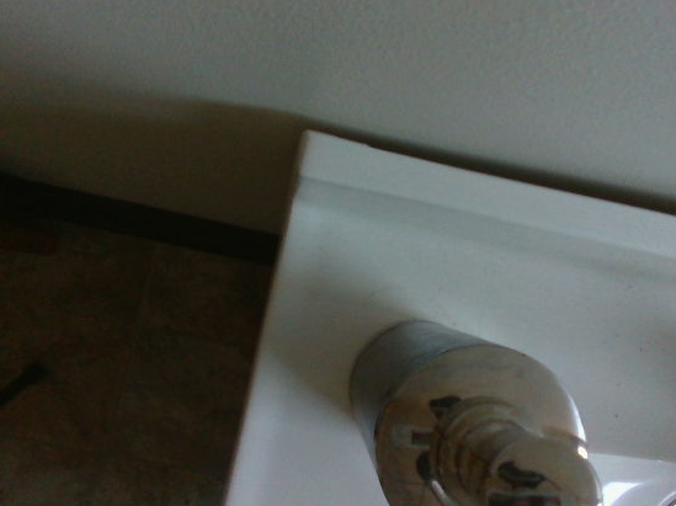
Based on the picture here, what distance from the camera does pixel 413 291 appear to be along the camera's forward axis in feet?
1.181

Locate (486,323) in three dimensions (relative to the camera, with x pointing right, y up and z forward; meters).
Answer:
(0.072, -0.034, 0.362)

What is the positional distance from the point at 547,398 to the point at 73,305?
1163 mm

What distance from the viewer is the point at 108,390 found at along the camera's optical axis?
126.3 cm

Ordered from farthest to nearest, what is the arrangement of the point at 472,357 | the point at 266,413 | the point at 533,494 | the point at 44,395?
1. the point at 44,395
2. the point at 266,413
3. the point at 472,357
4. the point at 533,494

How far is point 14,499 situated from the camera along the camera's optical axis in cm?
125.7

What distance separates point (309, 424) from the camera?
355 millimetres

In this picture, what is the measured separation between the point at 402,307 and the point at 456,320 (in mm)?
27

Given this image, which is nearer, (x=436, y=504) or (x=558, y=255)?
(x=436, y=504)

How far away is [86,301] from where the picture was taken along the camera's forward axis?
1266 millimetres

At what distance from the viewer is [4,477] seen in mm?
1258

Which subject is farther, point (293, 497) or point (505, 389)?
point (293, 497)

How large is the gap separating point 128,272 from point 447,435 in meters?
1.141

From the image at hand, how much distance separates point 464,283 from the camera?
0.362m

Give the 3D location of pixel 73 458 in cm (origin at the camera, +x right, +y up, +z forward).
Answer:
(-43.6, -33.9, 125.9)

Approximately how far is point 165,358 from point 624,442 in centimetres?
100.3

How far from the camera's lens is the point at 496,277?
36.3cm

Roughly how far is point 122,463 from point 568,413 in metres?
1.166

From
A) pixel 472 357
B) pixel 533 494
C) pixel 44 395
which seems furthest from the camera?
pixel 44 395

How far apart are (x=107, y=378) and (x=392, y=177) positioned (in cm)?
106.4

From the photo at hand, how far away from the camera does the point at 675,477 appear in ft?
1.212

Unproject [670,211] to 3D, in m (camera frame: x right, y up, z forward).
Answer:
(0.154, 0.019, 0.346)

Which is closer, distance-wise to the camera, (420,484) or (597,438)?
(420,484)
